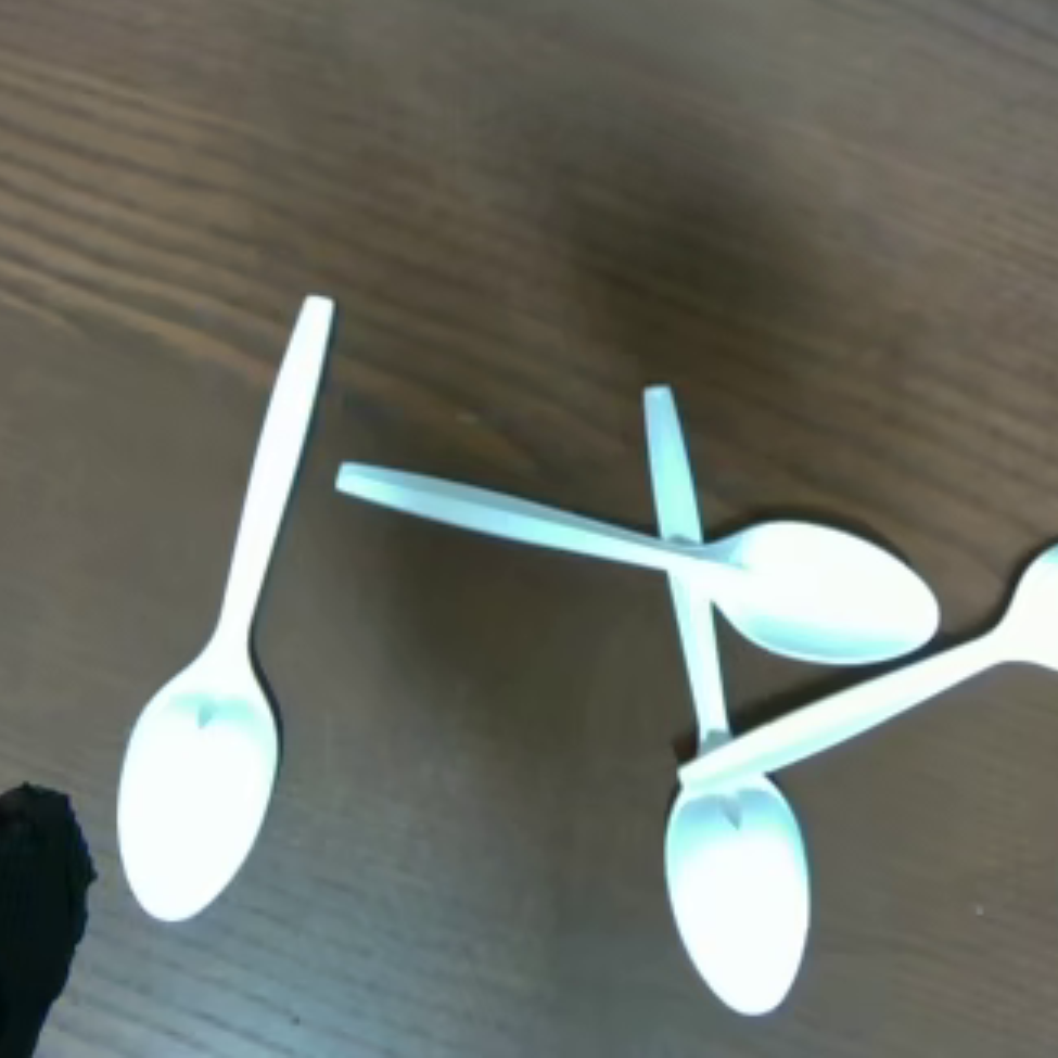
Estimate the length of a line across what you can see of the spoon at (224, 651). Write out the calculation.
Physical span ≈ 16.9 cm
Endpoints: (165, 920), (302, 304)
Span in the image = √((302 − 165)² + (920 − 304)²) = 631 px
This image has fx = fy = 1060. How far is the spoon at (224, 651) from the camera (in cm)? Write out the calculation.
Distance = focal length × physical span ÷ span in the image = 1060 × 16.9 ÷ 631 = 28.4 cm
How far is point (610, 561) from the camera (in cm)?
29.8
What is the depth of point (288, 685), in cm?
28.0
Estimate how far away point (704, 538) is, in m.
0.303
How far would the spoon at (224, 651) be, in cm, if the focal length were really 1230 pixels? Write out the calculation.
Distance = focal length × physical span ÷ span in the image = 1230 × 16.9 ÷ 631 = 32.9 cm
